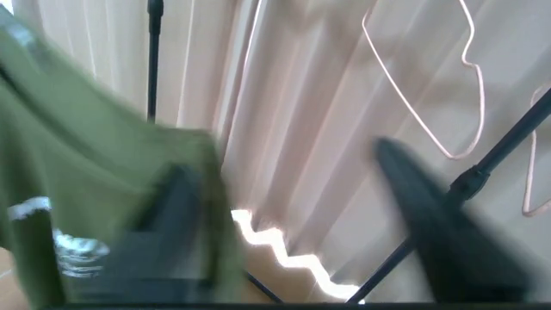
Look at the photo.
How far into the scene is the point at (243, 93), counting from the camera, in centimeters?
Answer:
87.4 centimeters
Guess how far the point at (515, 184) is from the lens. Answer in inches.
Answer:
26.1 inches
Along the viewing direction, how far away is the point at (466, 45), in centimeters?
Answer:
55.9 centimeters
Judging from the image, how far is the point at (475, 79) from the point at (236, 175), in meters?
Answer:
0.795 meters
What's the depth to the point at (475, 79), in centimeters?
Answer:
58.4 centimeters
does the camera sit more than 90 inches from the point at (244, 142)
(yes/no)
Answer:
no
